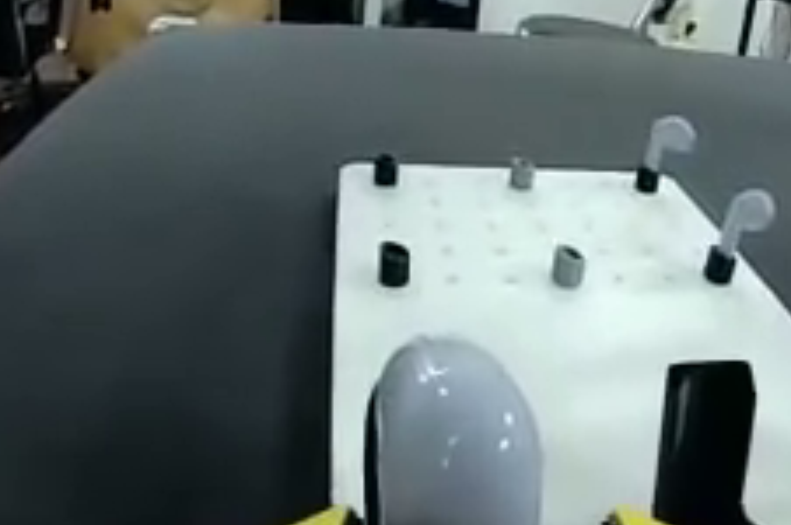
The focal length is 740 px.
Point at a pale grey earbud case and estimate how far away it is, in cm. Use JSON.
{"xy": [453, 509], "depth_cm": 9.7}
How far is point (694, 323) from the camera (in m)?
0.240
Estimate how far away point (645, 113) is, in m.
0.477
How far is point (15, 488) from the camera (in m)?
0.151
